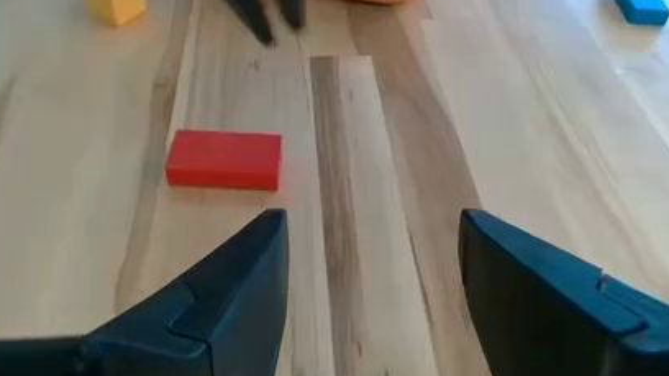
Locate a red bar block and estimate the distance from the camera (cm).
<225, 160>, 28.9 cm
